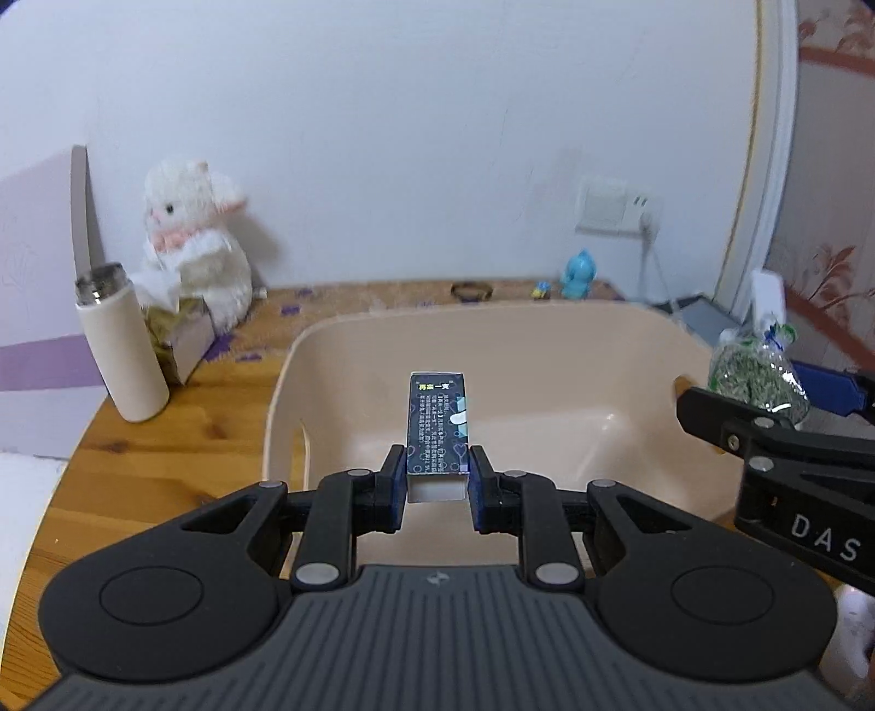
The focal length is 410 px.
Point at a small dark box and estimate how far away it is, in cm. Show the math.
Position in the image: (436, 424)
Endpoints: (406, 437), (468, 436)
Span in the image = √((468 - 406)² + (437 - 436)²) = 62 px
Actual span ≈ 2.3 cm
Distance from the camera = focal length · actual span / span in the image = 410 · 2.3 / 62 = 15.2 cm
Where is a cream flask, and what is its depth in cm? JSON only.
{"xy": [123, 350], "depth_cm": 29.8}
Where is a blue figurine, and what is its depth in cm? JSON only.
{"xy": [580, 277], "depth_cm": 58.5}
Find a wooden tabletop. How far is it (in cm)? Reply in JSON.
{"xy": [164, 438], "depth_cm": 32.6}
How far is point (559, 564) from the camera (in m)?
0.062
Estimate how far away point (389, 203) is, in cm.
56.1
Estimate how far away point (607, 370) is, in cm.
35.0
